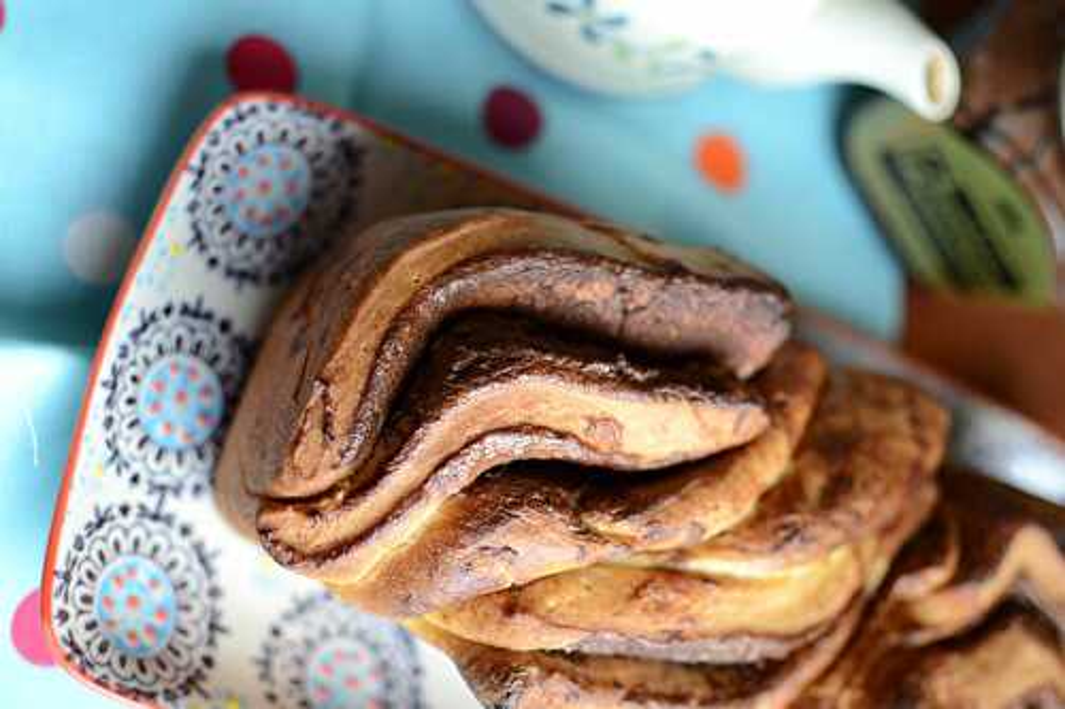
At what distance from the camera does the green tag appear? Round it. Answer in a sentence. The green tag lies at roughly 40 cm from the camera.
